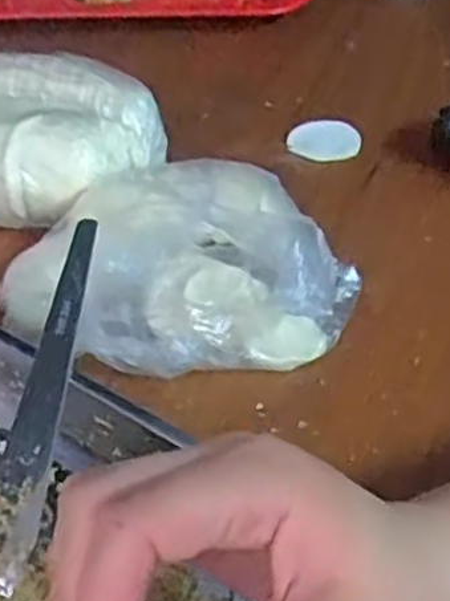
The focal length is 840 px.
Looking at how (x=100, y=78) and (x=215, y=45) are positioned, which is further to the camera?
(x=215, y=45)

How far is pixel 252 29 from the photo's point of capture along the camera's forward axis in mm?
681

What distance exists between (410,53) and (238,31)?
13.4cm

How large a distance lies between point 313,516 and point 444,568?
5.9cm

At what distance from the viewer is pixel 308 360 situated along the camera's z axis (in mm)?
419

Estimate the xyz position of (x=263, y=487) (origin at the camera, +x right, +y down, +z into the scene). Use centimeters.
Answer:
(1.0, 4.9, 21.5)

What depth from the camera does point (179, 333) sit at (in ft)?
1.333

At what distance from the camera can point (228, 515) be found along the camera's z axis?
0.692ft

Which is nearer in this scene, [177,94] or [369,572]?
[369,572]

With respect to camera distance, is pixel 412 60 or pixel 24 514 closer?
pixel 24 514

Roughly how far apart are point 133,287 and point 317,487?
209 mm

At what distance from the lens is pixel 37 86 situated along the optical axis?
1.666ft

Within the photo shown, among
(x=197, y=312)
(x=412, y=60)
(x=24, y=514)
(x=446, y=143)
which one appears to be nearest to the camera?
(x=24, y=514)

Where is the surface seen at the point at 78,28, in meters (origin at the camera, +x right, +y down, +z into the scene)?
(-0.120, -0.220, 0.695)

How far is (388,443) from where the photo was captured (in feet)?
1.294

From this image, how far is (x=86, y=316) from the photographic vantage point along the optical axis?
0.398 meters

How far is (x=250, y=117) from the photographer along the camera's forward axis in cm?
70.4

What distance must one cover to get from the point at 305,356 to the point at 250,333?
31 millimetres

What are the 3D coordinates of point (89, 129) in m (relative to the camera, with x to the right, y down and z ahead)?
(-0.078, -0.097, 0.482)

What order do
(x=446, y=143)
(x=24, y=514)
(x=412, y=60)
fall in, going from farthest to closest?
(x=412, y=60)
(x=446, y=143)
(x=24, y=514)

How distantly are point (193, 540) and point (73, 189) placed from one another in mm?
305

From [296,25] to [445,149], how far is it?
0.182 metres

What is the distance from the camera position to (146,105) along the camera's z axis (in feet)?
1.708
